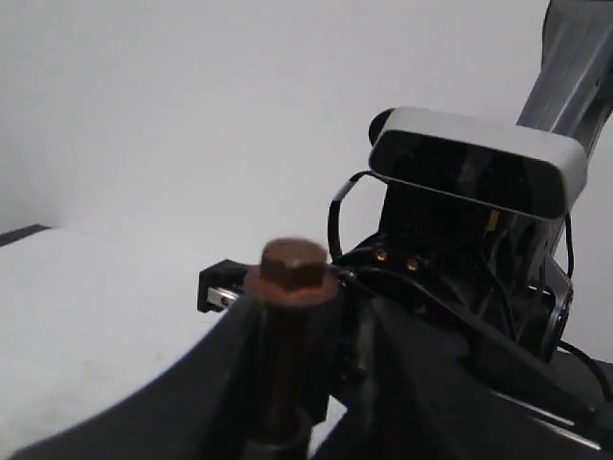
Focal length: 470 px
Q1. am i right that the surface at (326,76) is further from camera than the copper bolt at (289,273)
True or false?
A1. True.

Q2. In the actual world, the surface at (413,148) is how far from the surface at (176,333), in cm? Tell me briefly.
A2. Going straight from the surface at (413,148) to the surface at (176,333) covers 45.0 centimeters.

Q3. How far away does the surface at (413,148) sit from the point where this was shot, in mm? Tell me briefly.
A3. The surface at (413,148) lies at roughly 173 millimeters from the camera.

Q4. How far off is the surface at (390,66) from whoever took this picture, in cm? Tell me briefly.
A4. Measured from the camera, the surface at (390,66) is 62.9 centimeters away.

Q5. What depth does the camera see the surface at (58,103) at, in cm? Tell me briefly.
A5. From where the picture was taken, the surface at (58,103) is about 75.0 centimeters away.

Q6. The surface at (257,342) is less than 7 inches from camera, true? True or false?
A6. True.

